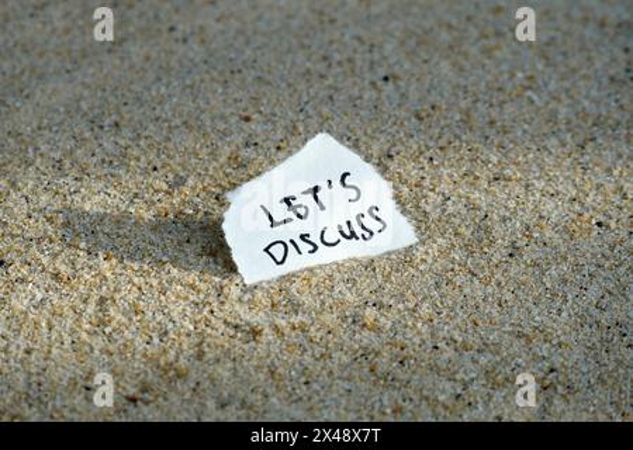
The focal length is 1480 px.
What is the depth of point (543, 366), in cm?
38.3
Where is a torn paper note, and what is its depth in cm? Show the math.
Pixel: (312, 213)
Edge pixels: (224, 232), (391, 196)
Apparent size = √((391 - 224)² + (232 - 196)²) = 171 px
Actual size ≈ 4.8 cm
Distance from the camera = focal length · actual size / apparent size = 1480 · 4.8 / 171 = 41.5 cm
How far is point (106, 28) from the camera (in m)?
0.505
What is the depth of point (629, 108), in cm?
47.3
